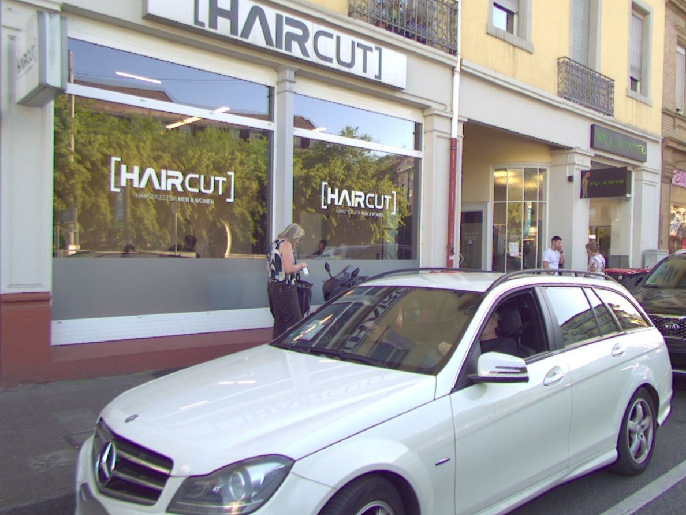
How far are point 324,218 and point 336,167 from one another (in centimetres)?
123

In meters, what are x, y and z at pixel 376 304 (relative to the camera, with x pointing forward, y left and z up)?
(4.09, -0.24, -0.32)

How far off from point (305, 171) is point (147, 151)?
370 cm

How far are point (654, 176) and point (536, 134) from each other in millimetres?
5657

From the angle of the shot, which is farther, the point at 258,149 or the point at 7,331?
the point at 258,149

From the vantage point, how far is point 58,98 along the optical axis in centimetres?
594

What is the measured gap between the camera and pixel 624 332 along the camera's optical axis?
13.7ft

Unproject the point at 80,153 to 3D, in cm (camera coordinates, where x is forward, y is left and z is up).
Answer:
(1070, 491, 188)

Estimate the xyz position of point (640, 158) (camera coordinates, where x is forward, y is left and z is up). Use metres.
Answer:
(14.60, -7.57, 2.42)

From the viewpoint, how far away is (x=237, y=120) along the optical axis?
281 inches

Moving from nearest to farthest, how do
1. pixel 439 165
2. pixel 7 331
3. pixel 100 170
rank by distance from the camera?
pixel 7 331
pixel 439 165
pixel 100 170

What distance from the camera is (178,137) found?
470 inches

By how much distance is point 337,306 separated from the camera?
13.4 ft

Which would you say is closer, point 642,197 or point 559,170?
point 559,170

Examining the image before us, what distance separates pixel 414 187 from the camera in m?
9.55

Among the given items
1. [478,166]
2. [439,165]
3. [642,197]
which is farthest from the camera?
[642,197]

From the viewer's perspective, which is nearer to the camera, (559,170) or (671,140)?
(559,170)

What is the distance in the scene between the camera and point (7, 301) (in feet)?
17.7

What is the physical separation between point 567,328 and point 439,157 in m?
5.51

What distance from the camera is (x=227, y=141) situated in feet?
41.6

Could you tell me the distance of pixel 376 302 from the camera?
4075 millimetres

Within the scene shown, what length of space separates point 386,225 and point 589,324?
8255 millimetres

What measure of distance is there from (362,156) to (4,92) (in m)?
8.53
